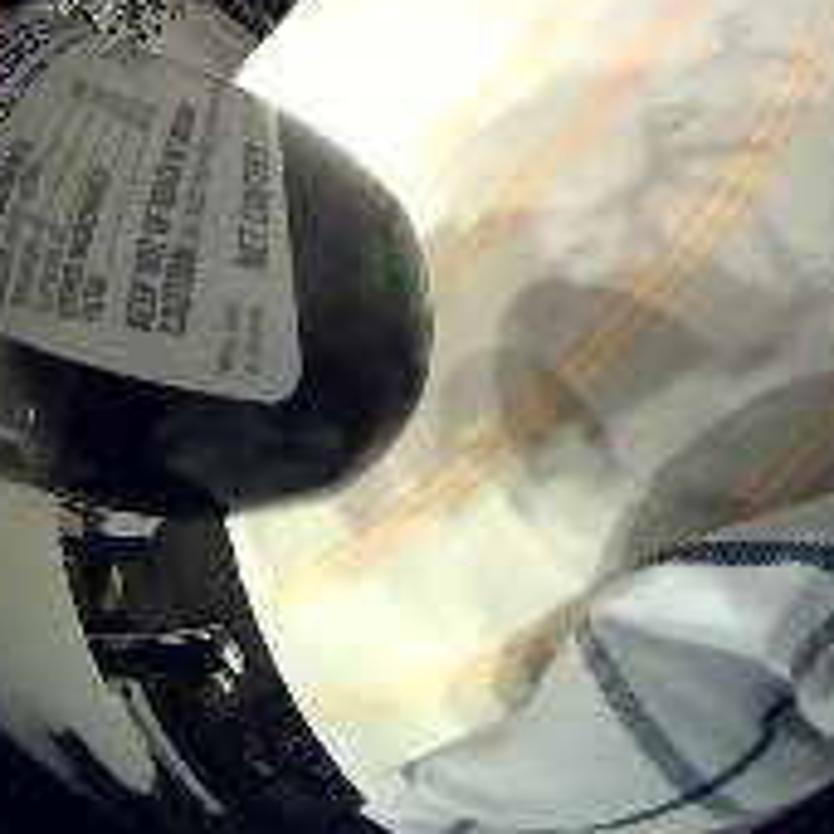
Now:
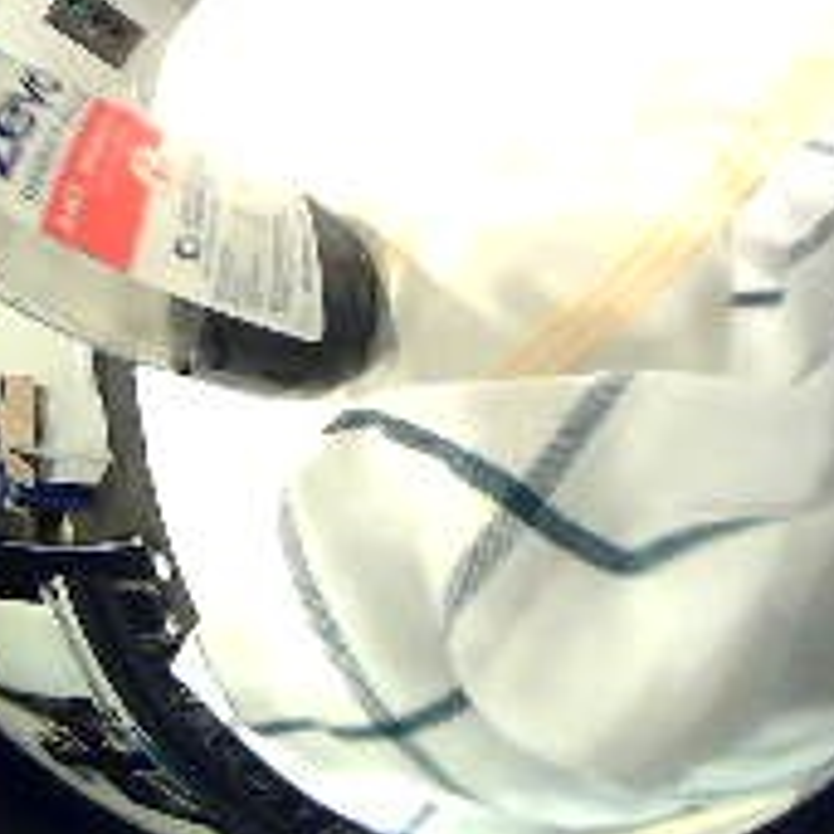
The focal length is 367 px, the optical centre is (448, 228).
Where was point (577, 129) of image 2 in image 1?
[794, 194]
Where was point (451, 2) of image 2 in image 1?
[577, 42]
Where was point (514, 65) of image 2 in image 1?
[694, 117]
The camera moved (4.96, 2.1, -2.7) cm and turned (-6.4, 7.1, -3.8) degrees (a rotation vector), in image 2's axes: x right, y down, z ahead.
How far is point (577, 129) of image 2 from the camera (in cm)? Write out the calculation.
Same point in image 1: (794, 194)
Lens distortion: too large to triangulate
Estimated depth ≈ 12.2 cm
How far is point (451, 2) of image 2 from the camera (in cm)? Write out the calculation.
Same point in image 1: (577, 42)
Lens distortion: too large to triangulate
Estimated depth ≈ 18.9 cm
